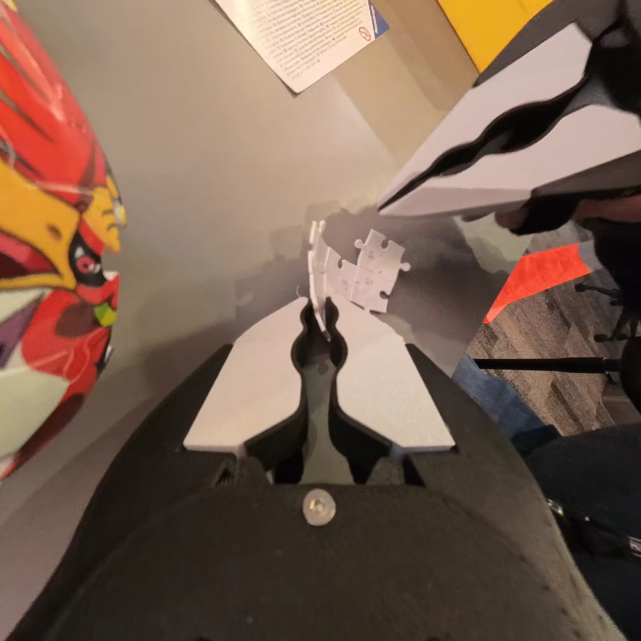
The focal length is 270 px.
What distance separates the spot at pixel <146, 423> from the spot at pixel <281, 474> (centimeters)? 8.6
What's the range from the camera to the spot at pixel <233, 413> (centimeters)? 7.1
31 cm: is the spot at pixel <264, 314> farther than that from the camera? no
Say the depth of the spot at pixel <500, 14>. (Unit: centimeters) 26.3
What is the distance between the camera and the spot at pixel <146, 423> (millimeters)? 68
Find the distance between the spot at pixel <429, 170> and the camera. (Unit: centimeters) 13.1
